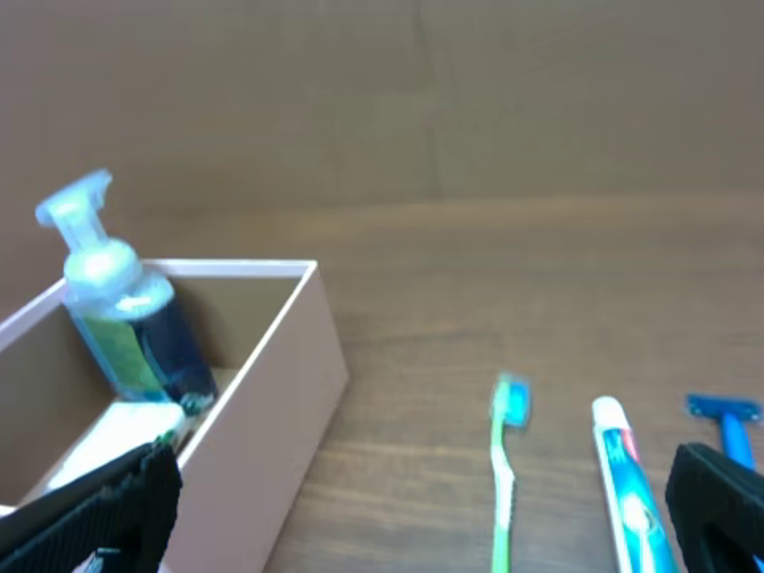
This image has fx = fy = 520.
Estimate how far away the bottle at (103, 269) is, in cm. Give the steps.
Physical size: about 15.5 cm
Edge pixels: (60, 191), (178, 403)
Size in the image = sqrt((178 - 60)^2 + (403 - 191)^2) = 243 px
Depth = focal length * physical size / size in the image = 520 * 15.5 / 243 = 33.2 cm
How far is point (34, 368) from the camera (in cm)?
33.6
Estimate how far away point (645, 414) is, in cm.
32.9
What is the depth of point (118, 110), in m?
0.641
